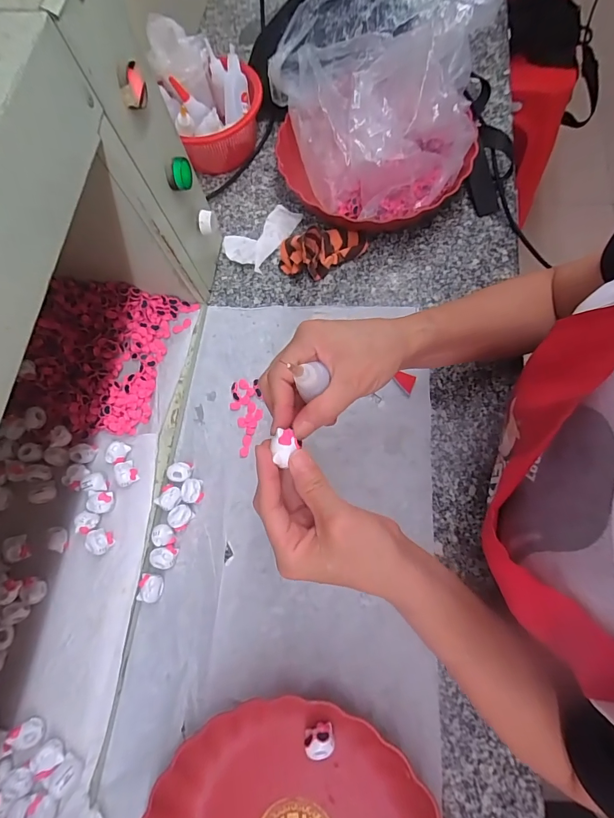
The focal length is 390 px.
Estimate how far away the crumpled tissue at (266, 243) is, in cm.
50.9
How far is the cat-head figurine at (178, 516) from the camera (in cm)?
40.8
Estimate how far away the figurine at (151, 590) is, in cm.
39.0
